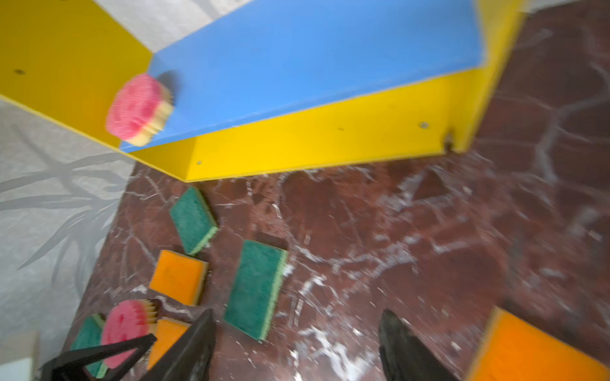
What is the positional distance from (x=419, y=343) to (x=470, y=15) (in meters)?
0.224

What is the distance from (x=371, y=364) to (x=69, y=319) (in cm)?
76.3

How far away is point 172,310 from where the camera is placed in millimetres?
395

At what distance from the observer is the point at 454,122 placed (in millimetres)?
280

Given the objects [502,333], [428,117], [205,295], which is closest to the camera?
[502,333]

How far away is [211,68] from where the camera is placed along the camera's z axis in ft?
1.022

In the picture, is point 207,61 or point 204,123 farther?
point 207,61

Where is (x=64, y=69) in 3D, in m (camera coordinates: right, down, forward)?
(-0.348, -0.164, 0.305)

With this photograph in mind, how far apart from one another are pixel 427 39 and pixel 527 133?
18.1 centimetres

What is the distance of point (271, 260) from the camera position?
32.1 centimetres

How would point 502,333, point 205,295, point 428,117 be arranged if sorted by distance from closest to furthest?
1. point 502,333
2. point 428,117
3. point 205,295

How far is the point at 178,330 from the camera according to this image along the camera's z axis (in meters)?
0.350

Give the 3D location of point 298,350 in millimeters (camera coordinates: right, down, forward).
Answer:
(-9, 196, 288)

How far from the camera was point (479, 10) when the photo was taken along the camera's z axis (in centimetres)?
17.7

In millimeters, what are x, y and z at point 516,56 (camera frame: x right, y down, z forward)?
(269, -159, 298)

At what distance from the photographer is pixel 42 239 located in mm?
498

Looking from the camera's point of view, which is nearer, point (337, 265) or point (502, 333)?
point (502, 333)

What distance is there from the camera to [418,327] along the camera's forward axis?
9.73 inches

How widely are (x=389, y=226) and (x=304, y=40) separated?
23.3 centimetres

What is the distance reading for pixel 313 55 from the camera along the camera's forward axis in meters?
0.237

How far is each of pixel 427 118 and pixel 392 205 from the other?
0.393 ft

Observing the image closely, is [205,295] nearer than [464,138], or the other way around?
[464,138]

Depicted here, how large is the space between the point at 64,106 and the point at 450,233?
0.540 metres
